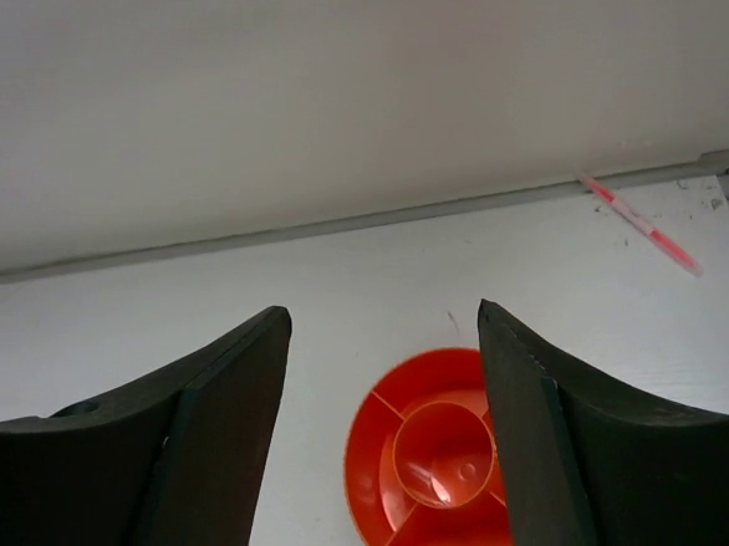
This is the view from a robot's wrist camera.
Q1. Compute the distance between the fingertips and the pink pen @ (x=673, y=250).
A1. 383 mm

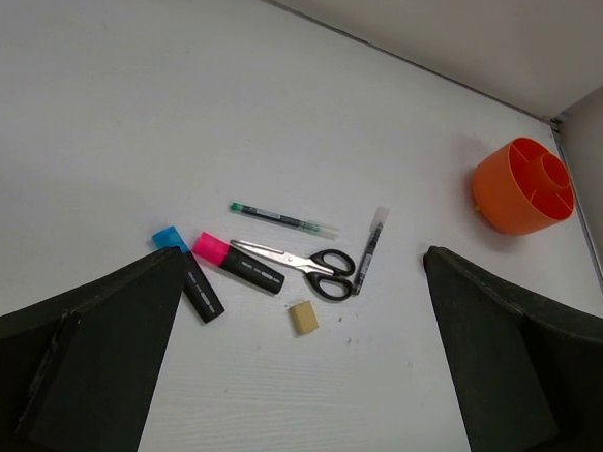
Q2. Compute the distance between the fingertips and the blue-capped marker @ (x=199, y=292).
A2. 285 mm

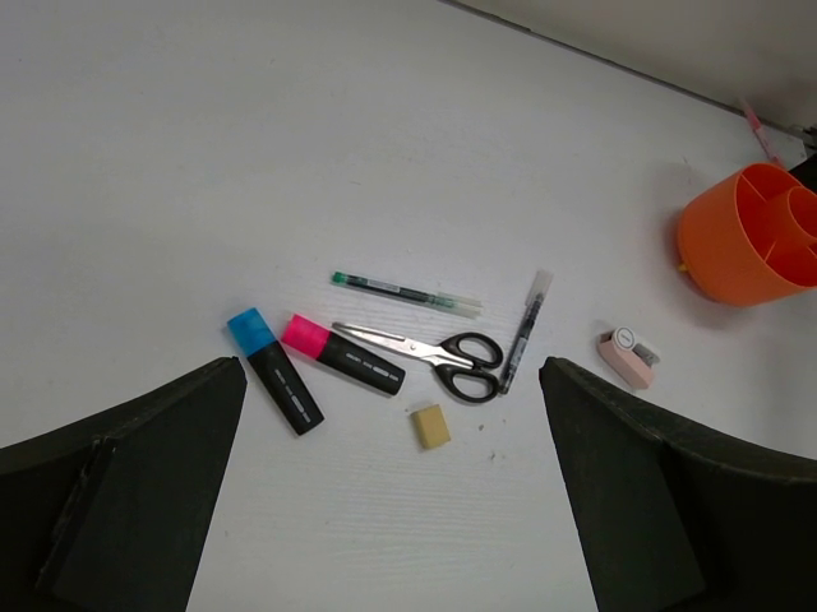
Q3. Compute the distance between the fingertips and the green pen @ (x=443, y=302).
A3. 313 mm

